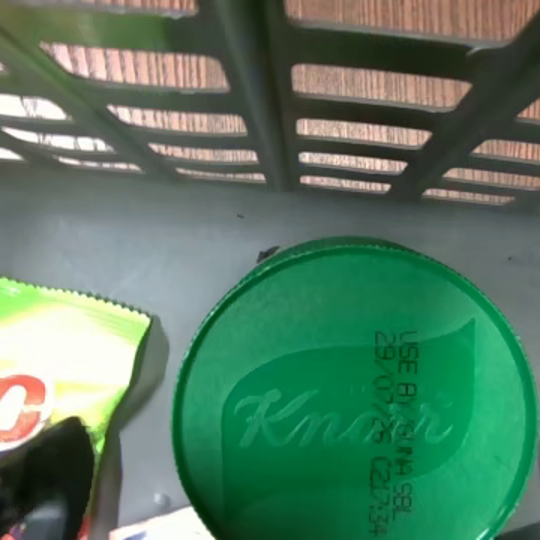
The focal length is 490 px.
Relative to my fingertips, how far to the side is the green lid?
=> The arm's lateral step to align the jaws with the green lid is 0.007 meters to the right.
